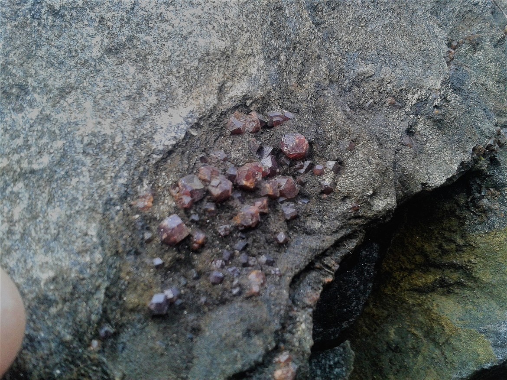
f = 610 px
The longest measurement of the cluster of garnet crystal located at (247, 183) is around 2.5 inches.
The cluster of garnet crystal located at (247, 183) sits 6.7 inches from the camera.
